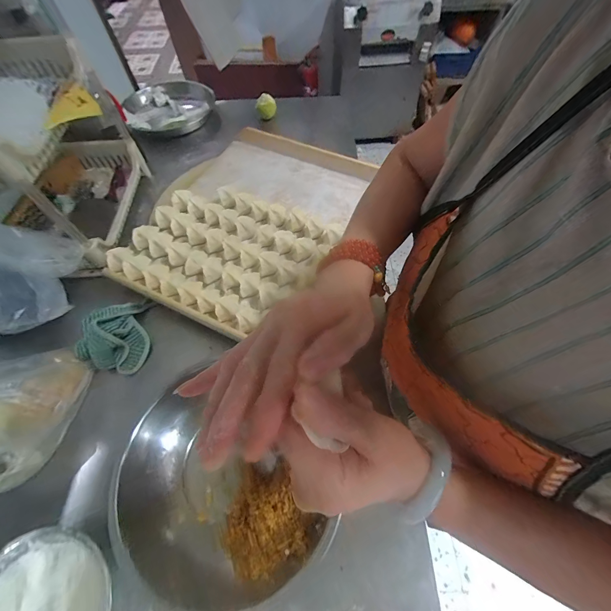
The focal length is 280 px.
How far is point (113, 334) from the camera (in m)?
0.484
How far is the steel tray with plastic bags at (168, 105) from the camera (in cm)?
91.0
